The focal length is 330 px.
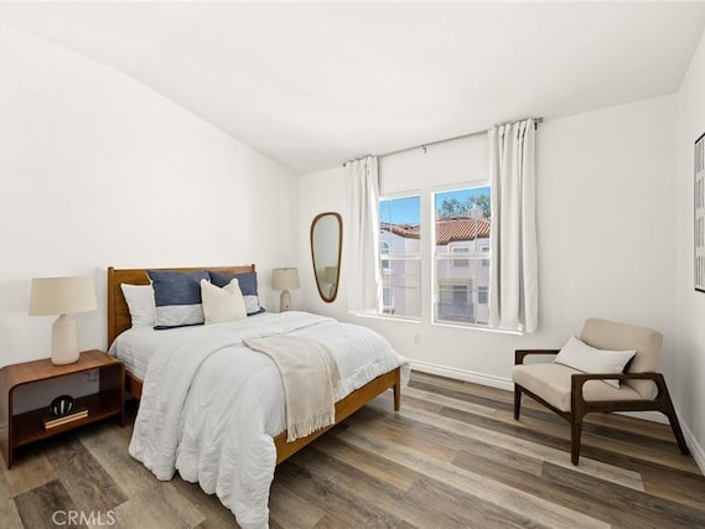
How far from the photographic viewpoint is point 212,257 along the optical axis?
3792 millimetres

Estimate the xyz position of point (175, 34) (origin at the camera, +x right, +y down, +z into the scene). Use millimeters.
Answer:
(-1331, -1730, 2502)

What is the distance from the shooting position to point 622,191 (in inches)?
106

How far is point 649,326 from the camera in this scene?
263cm

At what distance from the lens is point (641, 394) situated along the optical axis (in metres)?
2.12

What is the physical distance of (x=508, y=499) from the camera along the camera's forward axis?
177cm

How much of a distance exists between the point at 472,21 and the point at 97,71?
3.06 meters

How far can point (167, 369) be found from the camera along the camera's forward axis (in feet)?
6.91

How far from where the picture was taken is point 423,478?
1937 mm

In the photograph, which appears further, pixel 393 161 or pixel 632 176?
pixel 393 161

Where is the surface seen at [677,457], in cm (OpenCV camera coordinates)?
(204, 121, 212)

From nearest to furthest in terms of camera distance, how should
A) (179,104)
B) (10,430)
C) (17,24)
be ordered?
1. (10,430)
2. (17,24)
3. (179,104)

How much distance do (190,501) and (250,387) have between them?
696 mm

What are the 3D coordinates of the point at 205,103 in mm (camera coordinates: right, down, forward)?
(-1496, -1633, 3381)

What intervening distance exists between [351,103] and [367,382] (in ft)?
7.94

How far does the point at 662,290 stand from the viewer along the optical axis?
259 centimetres

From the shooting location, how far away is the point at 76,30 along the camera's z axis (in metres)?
2.51

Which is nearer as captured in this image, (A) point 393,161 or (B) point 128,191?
(B) point 128,191

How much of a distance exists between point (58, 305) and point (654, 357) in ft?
13.0

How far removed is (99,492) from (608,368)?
317 centimetres

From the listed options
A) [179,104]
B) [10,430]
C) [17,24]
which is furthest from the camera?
[179,104]

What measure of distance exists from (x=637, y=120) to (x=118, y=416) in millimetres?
4668

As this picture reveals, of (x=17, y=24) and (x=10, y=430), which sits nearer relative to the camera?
(x=10, y=430)
